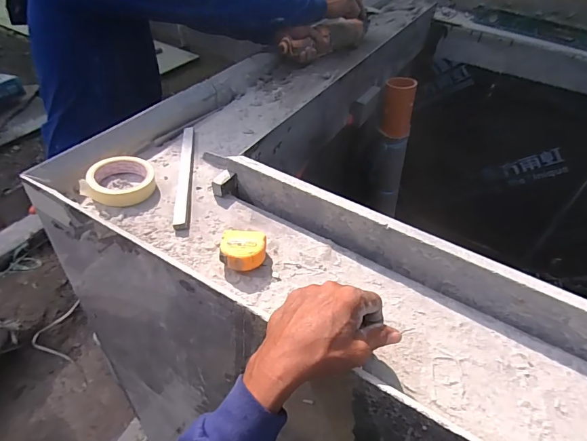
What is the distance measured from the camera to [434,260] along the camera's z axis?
506 millimetres

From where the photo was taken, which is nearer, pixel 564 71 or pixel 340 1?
pixel 340 1

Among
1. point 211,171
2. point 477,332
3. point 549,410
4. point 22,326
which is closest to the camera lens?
point 549,410

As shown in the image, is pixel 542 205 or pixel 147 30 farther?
pixel 542 205

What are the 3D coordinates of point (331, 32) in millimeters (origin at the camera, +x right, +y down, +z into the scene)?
(100, -489, 1020)

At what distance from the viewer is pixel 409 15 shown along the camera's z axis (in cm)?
134.6

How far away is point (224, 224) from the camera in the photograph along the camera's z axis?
1.885ft

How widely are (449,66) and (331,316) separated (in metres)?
1.388

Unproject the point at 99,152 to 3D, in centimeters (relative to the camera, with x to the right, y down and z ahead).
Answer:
(-30.7, -10.8, 61.8)

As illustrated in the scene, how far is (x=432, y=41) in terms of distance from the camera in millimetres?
1423

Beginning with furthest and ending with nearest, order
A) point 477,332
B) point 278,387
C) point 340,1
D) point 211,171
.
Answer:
point 340,1, point 211,171, point 477,332, point 278,387

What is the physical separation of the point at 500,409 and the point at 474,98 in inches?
53.11

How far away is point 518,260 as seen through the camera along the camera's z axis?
1.717 meters

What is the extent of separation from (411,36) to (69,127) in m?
1.020

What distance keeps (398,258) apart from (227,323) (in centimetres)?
24.7

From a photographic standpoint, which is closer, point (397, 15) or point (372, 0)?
point (397, 15)

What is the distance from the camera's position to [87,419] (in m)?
1.384

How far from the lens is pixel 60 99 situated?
92.7 centimetres

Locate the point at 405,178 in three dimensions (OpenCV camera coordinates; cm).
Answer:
(50.4, -18.7, 175.8)

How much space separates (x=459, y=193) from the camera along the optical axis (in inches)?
67.70

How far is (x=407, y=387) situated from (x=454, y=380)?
0.057 meters

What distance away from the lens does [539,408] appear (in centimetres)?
41.5

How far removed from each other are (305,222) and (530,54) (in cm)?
119.2
